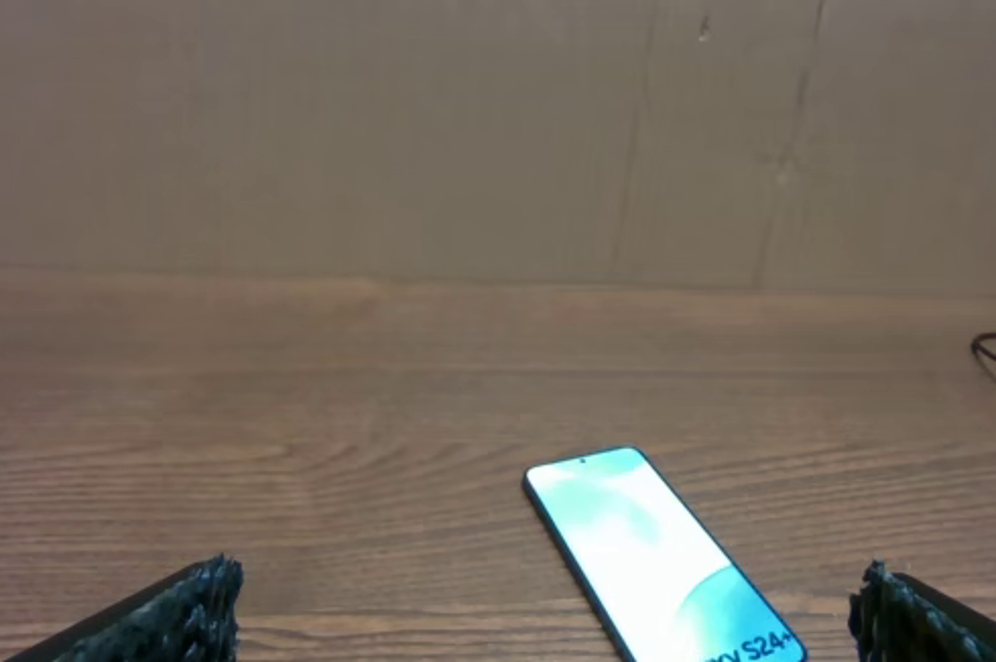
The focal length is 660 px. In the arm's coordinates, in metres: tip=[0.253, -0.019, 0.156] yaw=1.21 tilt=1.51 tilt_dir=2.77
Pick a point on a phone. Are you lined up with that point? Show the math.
Phone: at (708, 646)
Spot straight below the gripper: below the picture
Error right in the picture: about 0.082 m
Error up in the picture: about 0.117 m
Picture right, in the arm's axes = (cos(yaw), sin(yaw)) = (cos(1.21), sin(1.21)) = (0.353, 0.936)
Picture up, in the arm's axes = (-sin(yaw), cos(yaw)) = (-0.936, 0.353)
Move = error right * picture right + error up * picture up = 0.082 * (0.353, 0.936) + 0.117 * (-0.936, 0.353) = (-0.081, 0.118) m
Goal = tip + move = (0.253, -0.019) + (-0.081, 0.118) = (0.172, 0.099) m
Length of the move = sqrt((-0.081)^2 + 0.118^2) = 0.143 m
Lined up (within 0.02 m)? 0.143 >= 0.02, so no
